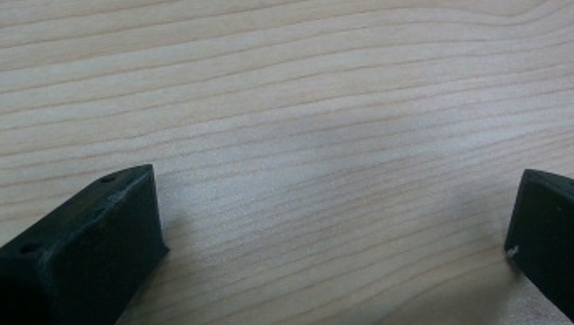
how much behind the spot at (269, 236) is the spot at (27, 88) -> 2.1 centimeters.
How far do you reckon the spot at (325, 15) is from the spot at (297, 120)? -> 4.7 centimeters.
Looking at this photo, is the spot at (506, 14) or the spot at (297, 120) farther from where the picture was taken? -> The spot at (506, 14).
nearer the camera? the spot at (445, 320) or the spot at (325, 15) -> The spot at (445, 320).
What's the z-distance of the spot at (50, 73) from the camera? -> 12.8 centimeters.
